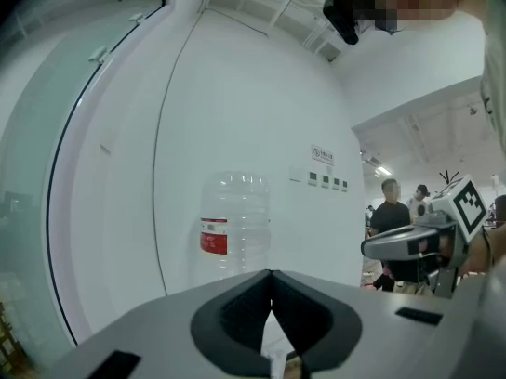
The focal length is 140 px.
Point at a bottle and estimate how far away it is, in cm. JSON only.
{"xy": [233, 221], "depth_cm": 39.0}
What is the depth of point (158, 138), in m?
0.530
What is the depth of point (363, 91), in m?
1.099
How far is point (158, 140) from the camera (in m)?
0.530
